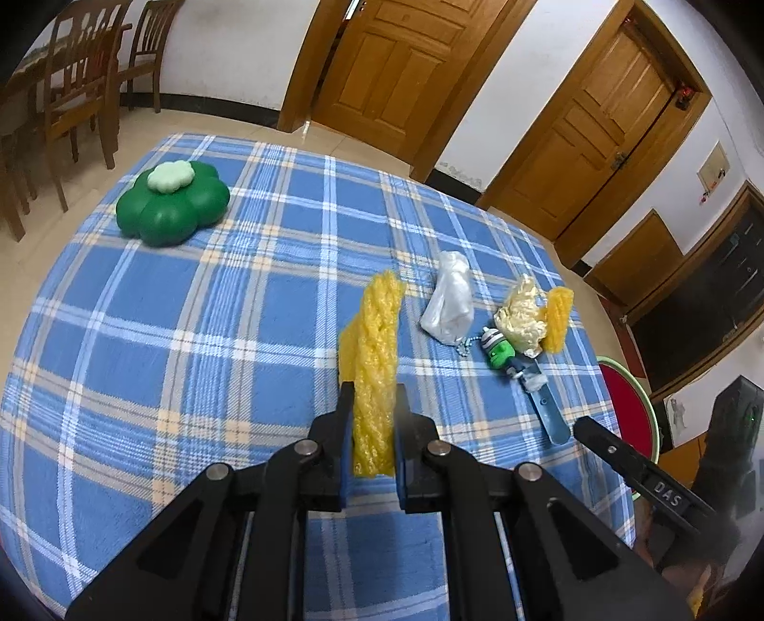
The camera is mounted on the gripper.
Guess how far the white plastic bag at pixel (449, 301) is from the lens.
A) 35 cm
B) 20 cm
B
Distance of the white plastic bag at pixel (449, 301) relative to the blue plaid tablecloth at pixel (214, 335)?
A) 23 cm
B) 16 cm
B
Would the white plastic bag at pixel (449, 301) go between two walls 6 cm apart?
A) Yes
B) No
A
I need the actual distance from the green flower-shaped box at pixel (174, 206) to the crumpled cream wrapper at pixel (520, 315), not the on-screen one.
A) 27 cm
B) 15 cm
A
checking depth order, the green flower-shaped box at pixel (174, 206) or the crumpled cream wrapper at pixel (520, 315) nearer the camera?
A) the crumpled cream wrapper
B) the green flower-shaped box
B
